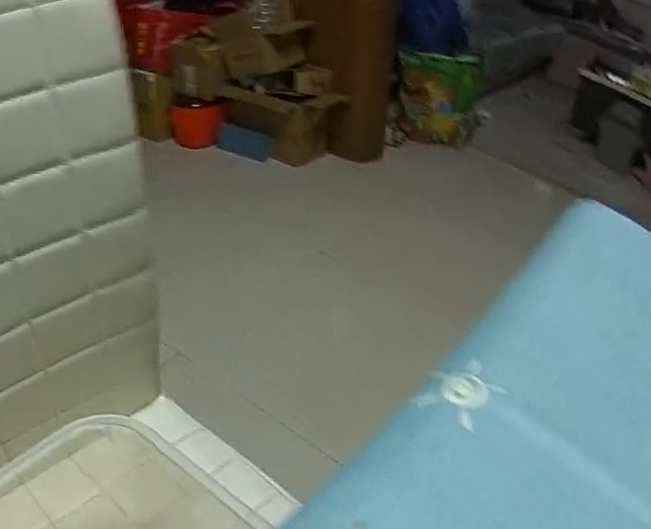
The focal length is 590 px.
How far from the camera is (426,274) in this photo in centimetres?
175.0

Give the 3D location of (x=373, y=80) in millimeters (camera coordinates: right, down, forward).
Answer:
(211, -694, 2177)

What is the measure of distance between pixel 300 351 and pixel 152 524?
3.149 feet

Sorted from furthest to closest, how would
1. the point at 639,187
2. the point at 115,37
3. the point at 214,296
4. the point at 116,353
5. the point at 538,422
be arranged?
the point at 639,187 > the point at 214,296 > the point at 116,353 > the point at 115,37 > the point at 538,422

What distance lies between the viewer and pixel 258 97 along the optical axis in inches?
84.13

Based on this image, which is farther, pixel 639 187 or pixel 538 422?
pixel 639 187

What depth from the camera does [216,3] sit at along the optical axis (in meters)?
2.154

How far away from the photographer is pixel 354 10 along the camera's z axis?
2009mm

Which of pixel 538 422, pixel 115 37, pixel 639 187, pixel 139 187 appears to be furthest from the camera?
pixel 639 187

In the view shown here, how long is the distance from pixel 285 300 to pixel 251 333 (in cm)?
16.0

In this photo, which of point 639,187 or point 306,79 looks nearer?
point 306,79

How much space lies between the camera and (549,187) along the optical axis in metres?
2.448

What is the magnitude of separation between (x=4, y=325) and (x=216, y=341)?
973 mm

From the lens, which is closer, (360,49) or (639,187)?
(360,49)

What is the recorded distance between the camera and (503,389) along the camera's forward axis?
0.977ft

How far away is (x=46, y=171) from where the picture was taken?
42.3cm

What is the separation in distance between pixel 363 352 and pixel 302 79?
1129mm

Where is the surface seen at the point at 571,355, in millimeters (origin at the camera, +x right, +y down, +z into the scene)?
(148, 44, 329)

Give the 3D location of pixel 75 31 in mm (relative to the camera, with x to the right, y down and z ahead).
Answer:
(-173, -186, 401)

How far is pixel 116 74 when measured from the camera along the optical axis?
438mm

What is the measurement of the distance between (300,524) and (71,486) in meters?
0.286

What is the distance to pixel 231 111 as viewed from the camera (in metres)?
2.240

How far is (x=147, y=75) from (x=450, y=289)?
1391 mm
